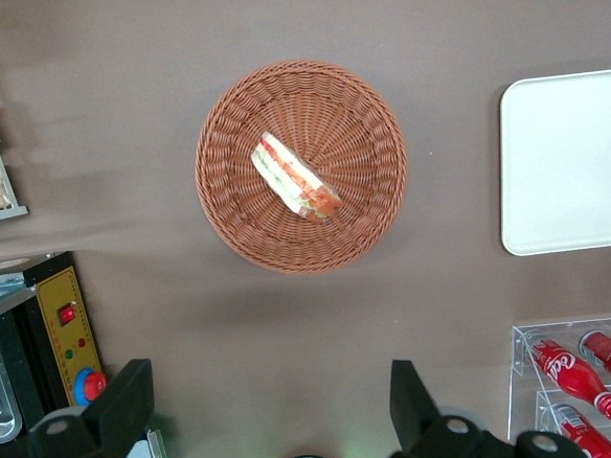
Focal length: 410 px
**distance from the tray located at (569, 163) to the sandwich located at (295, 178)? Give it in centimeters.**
43.3

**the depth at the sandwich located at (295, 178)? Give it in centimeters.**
50.7

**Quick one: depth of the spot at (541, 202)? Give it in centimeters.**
63.0

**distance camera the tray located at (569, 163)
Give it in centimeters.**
61.9

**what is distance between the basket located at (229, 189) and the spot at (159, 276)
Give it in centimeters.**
18.6

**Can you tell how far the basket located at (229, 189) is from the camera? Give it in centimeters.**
60.7

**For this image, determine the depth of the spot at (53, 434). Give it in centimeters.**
10.0

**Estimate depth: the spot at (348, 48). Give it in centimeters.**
58.6

